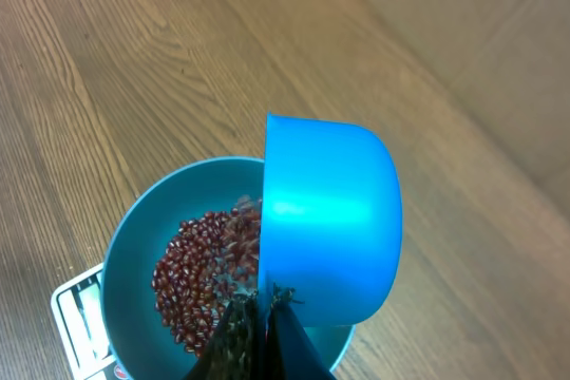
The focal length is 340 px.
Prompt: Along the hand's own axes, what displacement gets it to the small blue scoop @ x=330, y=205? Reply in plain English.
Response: Move 0.02 m right, 0.03 m up and 0.01 m forward.

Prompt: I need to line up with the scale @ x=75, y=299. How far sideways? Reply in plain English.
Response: Approximately 0.17 m left.

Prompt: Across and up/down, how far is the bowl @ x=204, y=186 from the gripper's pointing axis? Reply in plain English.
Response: Aligning the claw with the bowl @ x=204, y=186 in the tool frame takes 0.05 m left and 0.04 m down.

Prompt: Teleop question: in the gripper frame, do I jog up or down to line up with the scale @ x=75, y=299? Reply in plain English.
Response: To aim directly at the scale @ x=75, y=299, the end effector must shift, in its own frame, down.

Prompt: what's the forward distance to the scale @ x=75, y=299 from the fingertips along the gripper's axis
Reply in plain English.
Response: Something like 0.15 m.

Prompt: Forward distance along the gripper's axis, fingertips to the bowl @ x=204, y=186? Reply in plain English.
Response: That'd be 0.17 m.

